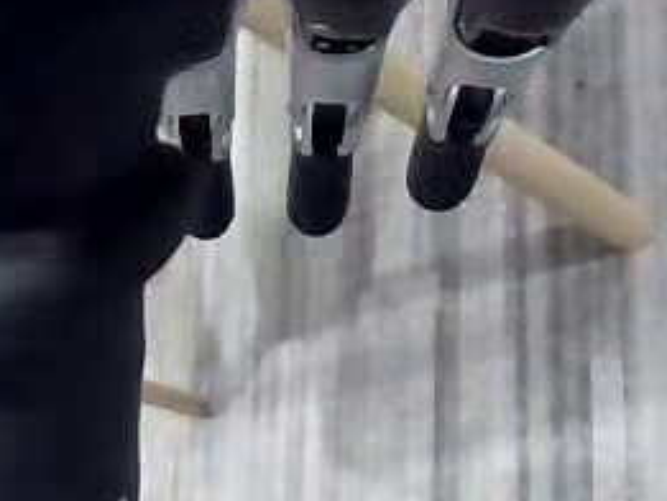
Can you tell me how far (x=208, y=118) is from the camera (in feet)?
0.485

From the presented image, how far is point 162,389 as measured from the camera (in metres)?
0.763

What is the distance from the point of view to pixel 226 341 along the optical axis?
2.337ft

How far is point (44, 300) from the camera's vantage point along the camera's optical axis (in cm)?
5.0

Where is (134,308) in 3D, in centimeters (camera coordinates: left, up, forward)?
(1.5, -0.4, 5.8)

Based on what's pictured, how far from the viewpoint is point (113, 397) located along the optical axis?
57mm

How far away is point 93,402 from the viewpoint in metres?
0.055

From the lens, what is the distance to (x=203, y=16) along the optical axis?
0.194ft

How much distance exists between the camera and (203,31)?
61 millimetres

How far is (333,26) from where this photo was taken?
0.137m
